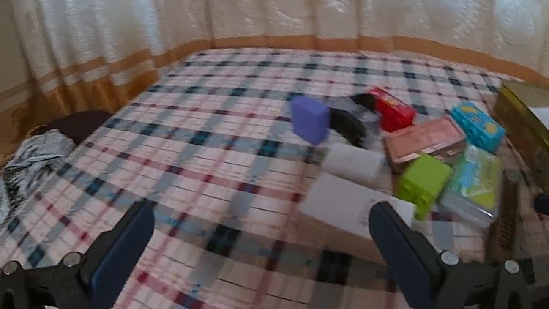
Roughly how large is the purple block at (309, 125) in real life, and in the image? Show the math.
True span ≈ 4.5 cm
Edge pixels: (309, 97), (309, 142)
Span in the image = 142 - 97 = 45 px
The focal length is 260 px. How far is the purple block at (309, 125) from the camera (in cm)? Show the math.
Depth = focal length · true span / span in the image = 260 · 4.5 / 45 = 26.0 cm
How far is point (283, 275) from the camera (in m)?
0.15
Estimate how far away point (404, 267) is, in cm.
6.9
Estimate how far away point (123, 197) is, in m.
0.22
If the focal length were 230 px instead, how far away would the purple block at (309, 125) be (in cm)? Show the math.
Depth = focal length · true span / span in the image = 230 · 4.5 / 45 = 23.0 cm
